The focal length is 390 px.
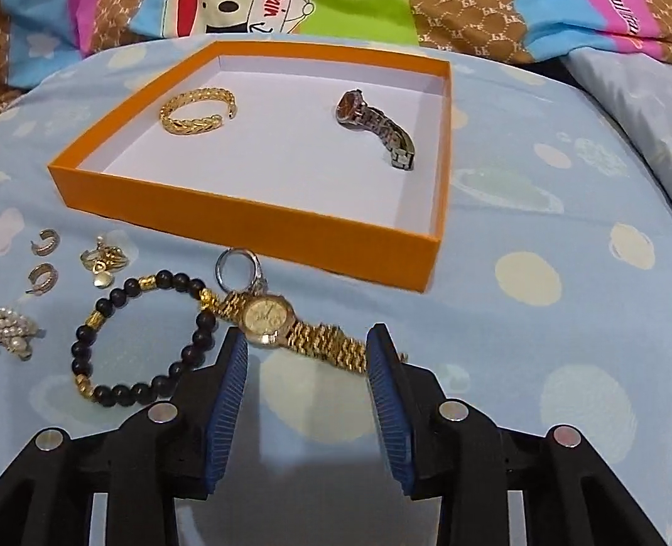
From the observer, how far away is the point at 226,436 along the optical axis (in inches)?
3.27

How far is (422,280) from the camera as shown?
0.154m

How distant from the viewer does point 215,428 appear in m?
0.077

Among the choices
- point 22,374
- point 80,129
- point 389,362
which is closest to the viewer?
point 389,362

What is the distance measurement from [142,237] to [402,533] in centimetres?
17.1

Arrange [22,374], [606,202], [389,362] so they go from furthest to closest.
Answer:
1. [606,202]
2. [22,374]
3. [389,362]

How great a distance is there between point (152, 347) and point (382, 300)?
0.095 metres

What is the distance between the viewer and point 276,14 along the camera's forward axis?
16.69 inches

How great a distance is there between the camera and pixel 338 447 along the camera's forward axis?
0.393 ft

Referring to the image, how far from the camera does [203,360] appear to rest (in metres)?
0.138

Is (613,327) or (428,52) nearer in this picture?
(613,327)

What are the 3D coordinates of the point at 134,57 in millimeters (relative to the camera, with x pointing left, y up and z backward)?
(230, 246, -355)

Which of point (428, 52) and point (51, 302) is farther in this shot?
point (428, 52)

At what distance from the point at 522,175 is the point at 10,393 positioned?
0.297 m

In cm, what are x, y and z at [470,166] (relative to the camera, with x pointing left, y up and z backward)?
(-8.3, 6.3, -22.1)

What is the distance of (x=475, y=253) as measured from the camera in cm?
17.6

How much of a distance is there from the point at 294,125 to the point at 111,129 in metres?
0.124

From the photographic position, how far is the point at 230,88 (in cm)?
28.5

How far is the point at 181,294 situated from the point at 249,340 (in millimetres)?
39

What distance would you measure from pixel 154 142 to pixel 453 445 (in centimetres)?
25.1

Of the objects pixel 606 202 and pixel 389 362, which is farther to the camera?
pixel 606 202

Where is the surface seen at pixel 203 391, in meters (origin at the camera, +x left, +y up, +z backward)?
(0.031, -0.029, -0.086)

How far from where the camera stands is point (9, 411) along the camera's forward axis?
0.113m
